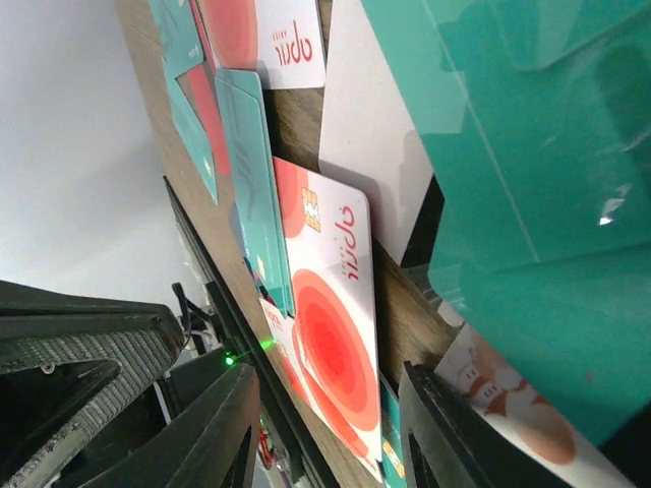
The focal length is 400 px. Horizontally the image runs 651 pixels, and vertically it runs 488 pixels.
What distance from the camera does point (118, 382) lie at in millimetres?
114

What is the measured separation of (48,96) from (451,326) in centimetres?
49.8

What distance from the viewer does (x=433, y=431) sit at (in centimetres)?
7.1

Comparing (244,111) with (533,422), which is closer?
(533,422)

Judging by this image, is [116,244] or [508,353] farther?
[116,244]

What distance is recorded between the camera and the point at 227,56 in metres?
0.137

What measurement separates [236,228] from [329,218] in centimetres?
12.6

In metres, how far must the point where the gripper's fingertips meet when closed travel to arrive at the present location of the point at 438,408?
0.031

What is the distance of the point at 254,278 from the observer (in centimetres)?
21.7

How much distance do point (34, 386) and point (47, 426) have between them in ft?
0.059

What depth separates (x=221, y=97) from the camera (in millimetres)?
155

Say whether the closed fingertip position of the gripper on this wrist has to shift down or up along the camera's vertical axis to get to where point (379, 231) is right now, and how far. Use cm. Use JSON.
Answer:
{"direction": "up", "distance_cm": 3.7}

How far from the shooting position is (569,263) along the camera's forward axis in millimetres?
49

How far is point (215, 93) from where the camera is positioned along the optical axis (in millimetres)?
166

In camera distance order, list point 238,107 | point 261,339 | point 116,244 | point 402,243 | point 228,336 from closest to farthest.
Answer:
point 402,243 → point 238,107 → point 261,339 → point 228,336 → point 116,244

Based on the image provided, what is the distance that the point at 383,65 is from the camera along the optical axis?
0.222ft

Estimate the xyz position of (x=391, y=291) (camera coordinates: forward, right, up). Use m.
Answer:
(0.093, 0.016, -0.011)

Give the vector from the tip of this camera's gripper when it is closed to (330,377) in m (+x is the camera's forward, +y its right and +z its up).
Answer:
(0.054, 0.001, -0.016)

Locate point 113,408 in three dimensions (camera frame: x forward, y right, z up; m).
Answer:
(0.116, -0.062, -0.048)

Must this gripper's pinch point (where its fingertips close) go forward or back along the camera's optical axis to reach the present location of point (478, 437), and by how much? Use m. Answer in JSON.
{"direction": "back", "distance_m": 0.035}

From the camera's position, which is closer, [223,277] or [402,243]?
[402,243]

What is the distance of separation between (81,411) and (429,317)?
0.334 feet

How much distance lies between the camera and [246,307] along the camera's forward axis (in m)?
0.289

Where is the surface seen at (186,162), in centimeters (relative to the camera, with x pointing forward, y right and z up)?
(30.1, -10.4, 6.2)

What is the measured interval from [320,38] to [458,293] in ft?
0.191

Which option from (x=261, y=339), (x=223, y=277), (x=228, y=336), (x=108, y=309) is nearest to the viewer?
(x=108, y=309)
